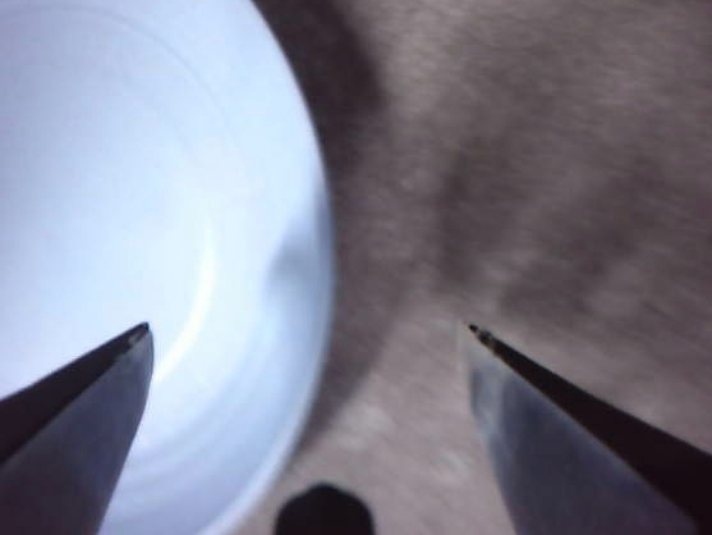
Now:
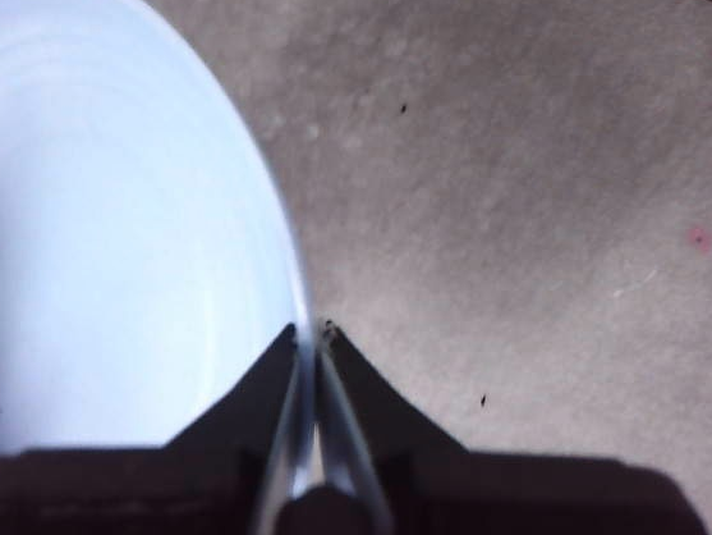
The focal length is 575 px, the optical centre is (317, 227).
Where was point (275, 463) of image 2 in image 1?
on the gripper
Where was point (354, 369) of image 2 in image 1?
on the gripper
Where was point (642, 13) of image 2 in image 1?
out of view
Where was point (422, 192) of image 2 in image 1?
out of view
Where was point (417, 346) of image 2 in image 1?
out of view
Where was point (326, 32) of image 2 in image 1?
[518, 257]
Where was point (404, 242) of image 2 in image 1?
out of view
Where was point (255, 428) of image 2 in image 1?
on the gripper
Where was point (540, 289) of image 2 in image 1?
out of view
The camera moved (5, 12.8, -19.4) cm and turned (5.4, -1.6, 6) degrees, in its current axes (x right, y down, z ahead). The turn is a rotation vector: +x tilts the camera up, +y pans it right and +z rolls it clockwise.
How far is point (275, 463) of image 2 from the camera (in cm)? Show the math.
Match in image 1: it moves with the camera, so can't triangulate
Depth by eye ≈ 8.5 cm
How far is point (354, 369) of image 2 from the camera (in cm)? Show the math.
Match in image 1: it moves with the camera, so can't triangulate
Depth by eye ≈ 10.7 cm
